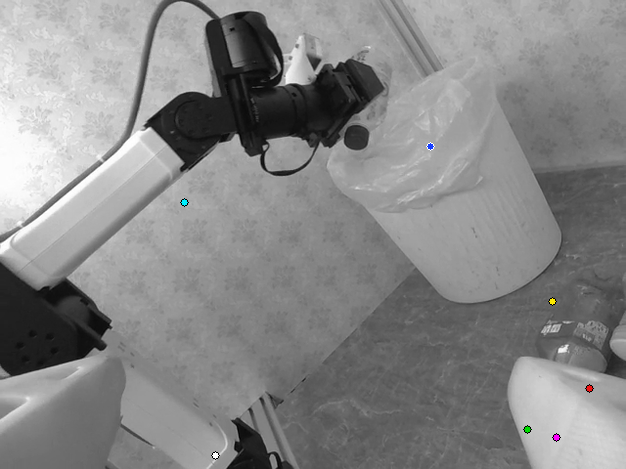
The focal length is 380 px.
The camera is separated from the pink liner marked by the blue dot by 18.0 in.
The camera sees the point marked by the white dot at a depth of 16.5 in.
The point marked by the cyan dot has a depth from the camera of 27.9 in.
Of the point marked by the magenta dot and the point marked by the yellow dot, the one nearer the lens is the point marked by the magenta dot.
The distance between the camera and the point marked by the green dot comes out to 3.4 in.
